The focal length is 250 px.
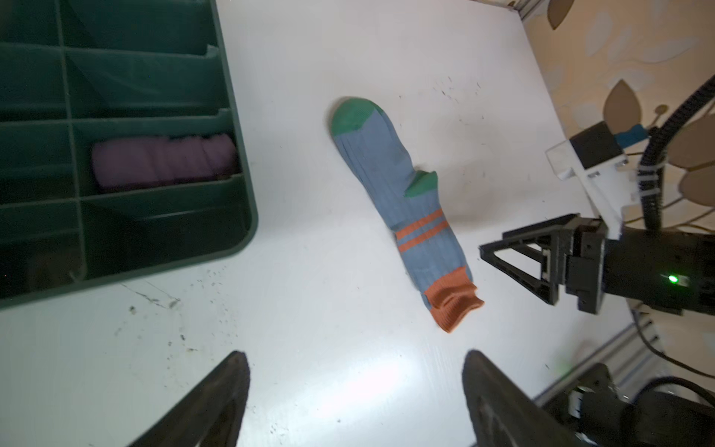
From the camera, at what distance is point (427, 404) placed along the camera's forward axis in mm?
314

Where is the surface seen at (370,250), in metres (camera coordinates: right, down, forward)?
(0.018, 0.034, 0.332)

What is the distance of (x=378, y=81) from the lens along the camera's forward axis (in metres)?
0.400

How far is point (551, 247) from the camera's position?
218 millimetres

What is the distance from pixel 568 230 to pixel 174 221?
0.368m

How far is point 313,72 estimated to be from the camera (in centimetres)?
36.0

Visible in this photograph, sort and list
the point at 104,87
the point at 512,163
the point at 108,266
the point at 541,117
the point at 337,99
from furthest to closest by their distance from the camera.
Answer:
the point at 541,117, the point at 512,163, the point at 337,99, the point at 104,87, the point at 108,266

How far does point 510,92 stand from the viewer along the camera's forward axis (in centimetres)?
52.0

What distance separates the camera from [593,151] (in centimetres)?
21.4

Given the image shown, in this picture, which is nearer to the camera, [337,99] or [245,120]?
[245,120]

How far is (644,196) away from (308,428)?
36.6cm

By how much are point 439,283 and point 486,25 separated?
0.545 meters

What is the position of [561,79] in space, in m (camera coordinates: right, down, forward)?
(0.493, -0.323, 0.601)

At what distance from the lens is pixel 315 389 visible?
0.272 metres

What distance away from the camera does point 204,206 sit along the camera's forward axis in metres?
0.259

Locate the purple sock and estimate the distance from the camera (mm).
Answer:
(164, 162), 215 mm

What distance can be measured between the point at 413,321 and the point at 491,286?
0.152 m

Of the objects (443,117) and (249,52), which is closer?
(249,52)

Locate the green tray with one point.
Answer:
(239, 216)
